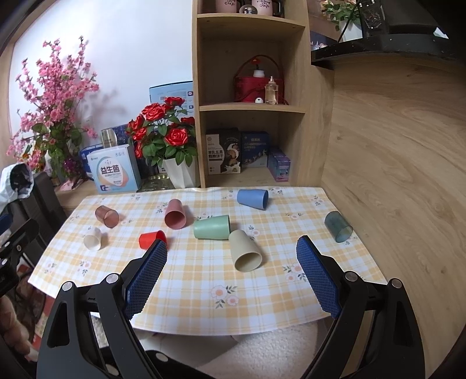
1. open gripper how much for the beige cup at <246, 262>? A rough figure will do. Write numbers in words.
Seven centimetres
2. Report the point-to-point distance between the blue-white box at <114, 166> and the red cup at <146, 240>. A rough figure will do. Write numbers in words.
Fifty-three centimetres
